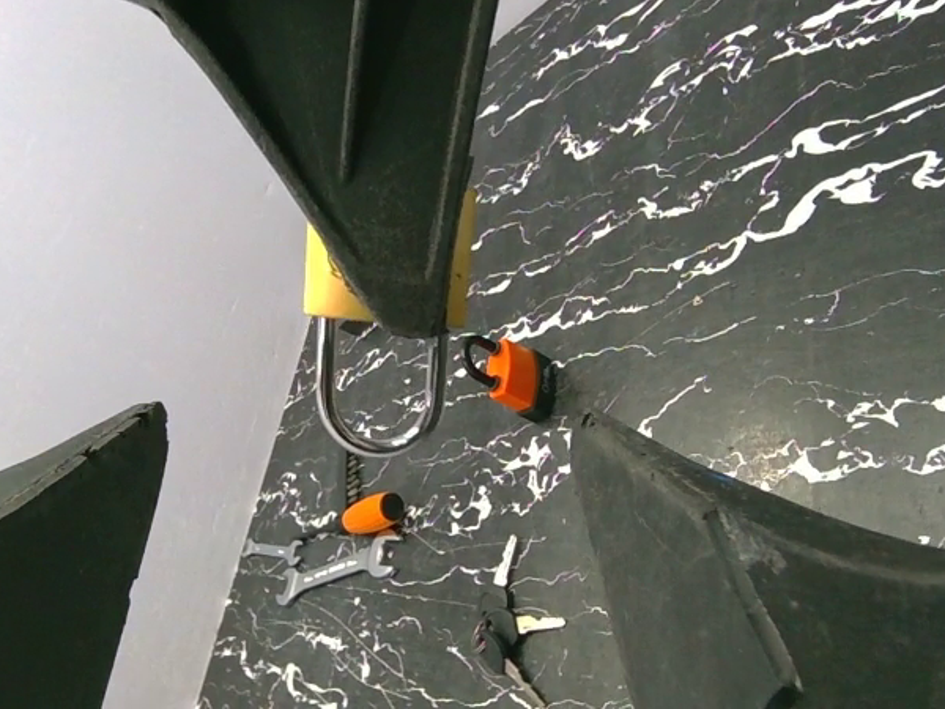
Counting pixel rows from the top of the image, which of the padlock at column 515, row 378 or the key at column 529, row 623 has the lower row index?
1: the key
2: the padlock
2
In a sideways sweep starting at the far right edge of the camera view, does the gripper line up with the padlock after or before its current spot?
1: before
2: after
1
